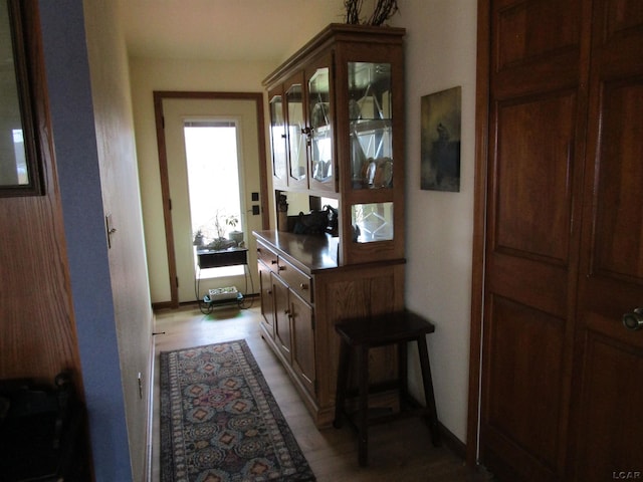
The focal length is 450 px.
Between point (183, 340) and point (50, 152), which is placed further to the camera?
point (183, 340)

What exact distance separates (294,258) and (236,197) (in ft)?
7.79

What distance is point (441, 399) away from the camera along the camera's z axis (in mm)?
2285

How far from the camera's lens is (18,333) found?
1.42 meters

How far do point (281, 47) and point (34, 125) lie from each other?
3.31 m

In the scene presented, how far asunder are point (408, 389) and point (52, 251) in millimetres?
1955

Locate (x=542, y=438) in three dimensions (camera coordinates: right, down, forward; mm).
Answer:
(836, 749, 1697)

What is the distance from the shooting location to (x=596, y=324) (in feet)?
4.69

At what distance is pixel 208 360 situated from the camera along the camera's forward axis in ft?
11.0

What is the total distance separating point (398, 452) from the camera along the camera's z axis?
2.20 metres

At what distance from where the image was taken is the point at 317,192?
2613mm

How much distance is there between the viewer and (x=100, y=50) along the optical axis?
5.95 feet

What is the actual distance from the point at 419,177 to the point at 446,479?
1426mm

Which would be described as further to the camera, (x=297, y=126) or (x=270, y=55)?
(x=270, y=55)

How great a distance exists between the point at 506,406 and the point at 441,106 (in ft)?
4.39

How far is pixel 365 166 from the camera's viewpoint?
7.67ft

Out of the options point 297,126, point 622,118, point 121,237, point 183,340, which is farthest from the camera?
point 183,340

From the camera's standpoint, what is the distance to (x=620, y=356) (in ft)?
4.46

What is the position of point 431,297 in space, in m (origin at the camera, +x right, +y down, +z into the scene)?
(0.56, 0.29, 2.29)

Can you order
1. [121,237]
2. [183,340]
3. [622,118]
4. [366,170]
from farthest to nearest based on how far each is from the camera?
[183,340], [366,170], [121,237], [622,118]

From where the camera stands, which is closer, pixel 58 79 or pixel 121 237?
pixel 58 79

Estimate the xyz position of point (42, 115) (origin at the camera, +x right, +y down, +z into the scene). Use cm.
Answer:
(-83, -37, 134)

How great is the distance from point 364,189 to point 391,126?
14.0 inches
